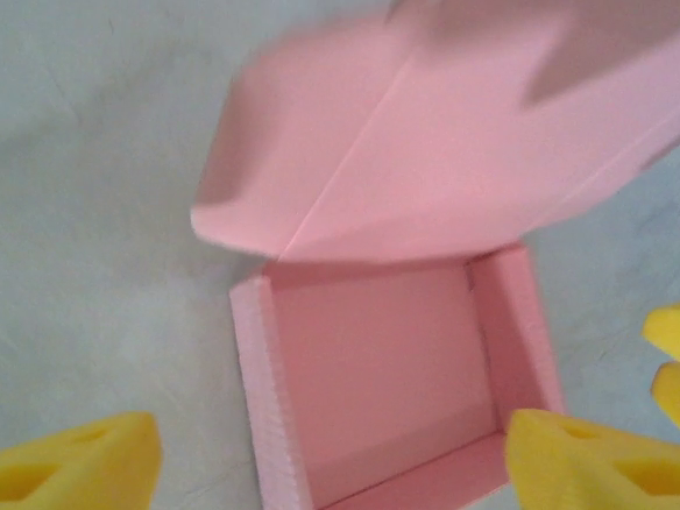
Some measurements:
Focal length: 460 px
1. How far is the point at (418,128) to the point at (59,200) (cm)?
roughly 13 cm
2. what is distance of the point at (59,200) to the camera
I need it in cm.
roughly 17 cm
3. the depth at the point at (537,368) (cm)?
roughly 24 cm
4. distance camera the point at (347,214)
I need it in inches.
roughly 6 in
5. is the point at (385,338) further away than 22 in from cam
no
